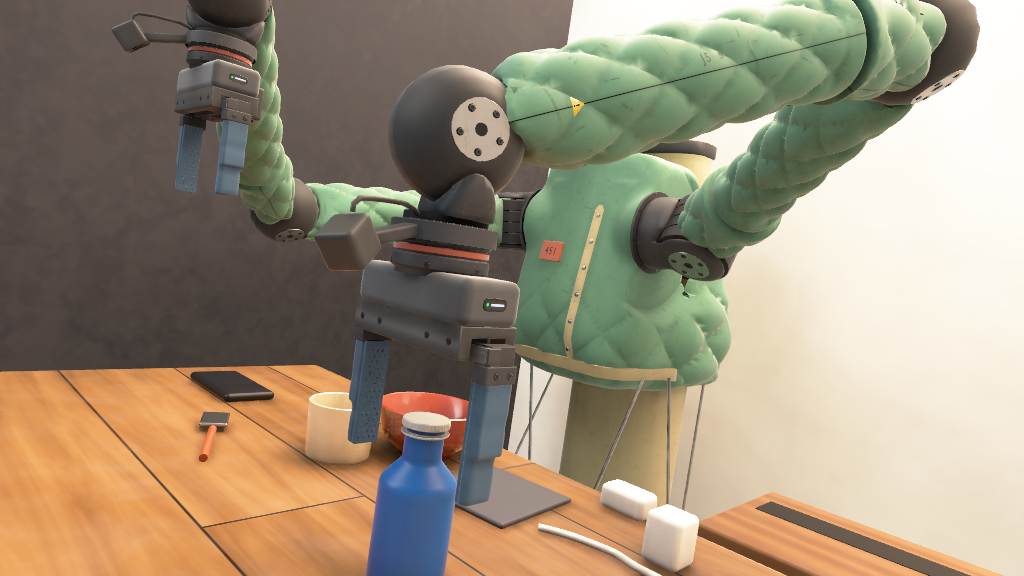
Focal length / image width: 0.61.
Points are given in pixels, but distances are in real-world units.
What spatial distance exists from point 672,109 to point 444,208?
174mm

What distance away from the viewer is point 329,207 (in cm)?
115.0

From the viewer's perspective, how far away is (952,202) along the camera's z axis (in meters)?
1.356

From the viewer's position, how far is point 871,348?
1.445 m

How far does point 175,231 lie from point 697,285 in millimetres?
1040

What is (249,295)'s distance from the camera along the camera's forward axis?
4.358ft

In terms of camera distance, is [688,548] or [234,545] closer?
[234,545]

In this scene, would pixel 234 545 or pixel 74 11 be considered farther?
pixel 74 11

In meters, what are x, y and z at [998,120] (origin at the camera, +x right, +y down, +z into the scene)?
(1.010, -0.348, 1.310)

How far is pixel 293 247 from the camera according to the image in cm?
138.3

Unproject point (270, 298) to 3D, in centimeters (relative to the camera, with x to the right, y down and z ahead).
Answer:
(-52.1, 2.3, 136.2)

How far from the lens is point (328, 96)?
4.571 ft

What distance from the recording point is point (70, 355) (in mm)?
1117

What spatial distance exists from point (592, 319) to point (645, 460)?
1.263 feet

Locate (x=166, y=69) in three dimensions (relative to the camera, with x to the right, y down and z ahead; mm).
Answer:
(-636, -402, 1163)

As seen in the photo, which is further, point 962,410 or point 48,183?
point 962,410

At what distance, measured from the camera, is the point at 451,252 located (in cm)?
38.3

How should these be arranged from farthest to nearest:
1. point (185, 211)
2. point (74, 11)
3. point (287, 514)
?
point (185, 211) → point (74, 11) → point (287, 514)

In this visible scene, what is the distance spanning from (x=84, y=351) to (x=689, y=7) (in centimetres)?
173.1

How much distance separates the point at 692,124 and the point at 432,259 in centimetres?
21.7

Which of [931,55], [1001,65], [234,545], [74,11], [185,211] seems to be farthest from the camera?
[1001,65]

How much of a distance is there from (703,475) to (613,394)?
483 mm

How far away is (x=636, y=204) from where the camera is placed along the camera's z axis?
117.8cm
